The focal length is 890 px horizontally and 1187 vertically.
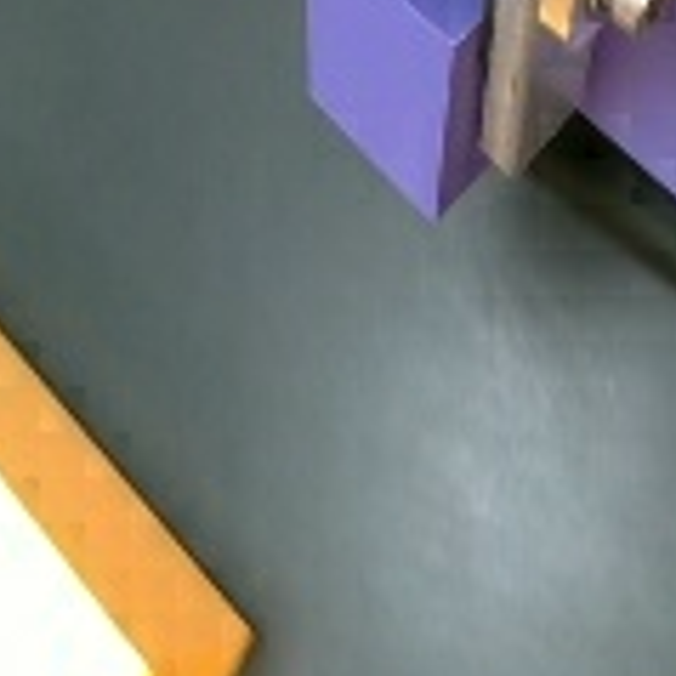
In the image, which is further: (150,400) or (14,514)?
(150,400)

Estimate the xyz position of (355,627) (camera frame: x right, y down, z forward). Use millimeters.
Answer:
(5, 57, 241)

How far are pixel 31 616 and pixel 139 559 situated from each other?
2.9 centimetres

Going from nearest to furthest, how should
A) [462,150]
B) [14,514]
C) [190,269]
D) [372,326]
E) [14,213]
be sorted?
[462,150], [14,514], [372,326], [190,269], [14,213]

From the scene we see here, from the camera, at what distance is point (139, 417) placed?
0.27 meters

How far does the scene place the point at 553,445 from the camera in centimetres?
22.6

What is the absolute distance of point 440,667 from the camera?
0.762 feet

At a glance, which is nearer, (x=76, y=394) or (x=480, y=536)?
(x=480, y=536)

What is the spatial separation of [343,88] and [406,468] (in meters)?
0.10

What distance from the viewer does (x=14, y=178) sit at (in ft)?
0.97

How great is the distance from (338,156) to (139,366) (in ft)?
0.25

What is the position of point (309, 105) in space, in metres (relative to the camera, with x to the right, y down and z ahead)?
(-0.008, -0.052, 0.259)

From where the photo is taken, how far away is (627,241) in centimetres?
21.3

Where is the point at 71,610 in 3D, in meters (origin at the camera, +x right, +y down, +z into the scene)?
(-0.060, 0.046, 0.211)

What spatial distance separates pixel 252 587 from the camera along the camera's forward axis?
25.3 cm

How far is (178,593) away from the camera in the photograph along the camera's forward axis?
0.23m

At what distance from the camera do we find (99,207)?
0.28m

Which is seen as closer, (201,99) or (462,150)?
(462,150)

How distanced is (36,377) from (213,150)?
7.6 cm

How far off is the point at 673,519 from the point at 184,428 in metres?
0.14

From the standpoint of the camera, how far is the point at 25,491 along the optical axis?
8.79 inches

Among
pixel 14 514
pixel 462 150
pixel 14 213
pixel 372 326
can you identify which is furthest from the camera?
pixel 14 213

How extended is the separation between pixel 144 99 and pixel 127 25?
2.1 cm
